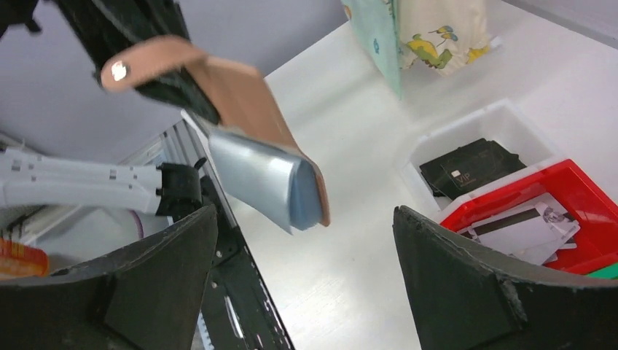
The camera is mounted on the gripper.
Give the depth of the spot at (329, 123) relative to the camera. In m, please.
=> 0.637 m.
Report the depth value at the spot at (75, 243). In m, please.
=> 0.708 m.
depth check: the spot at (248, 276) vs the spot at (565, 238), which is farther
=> The spot at (248, 276).
